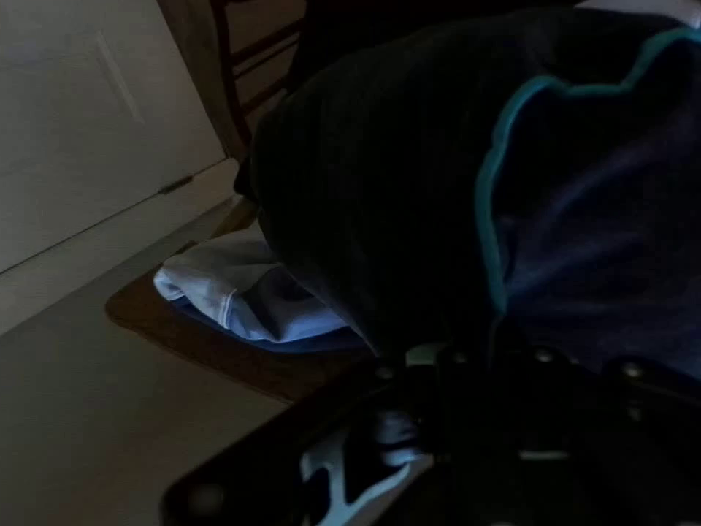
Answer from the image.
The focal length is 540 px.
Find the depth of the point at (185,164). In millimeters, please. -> Approximately 1545 mm.
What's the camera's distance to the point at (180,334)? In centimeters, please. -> Somewhere near 65.1 cm.
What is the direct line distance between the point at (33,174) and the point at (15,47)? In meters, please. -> Around 0.267 m, point to point.
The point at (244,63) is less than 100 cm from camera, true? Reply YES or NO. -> YES
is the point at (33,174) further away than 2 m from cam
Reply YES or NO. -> NO
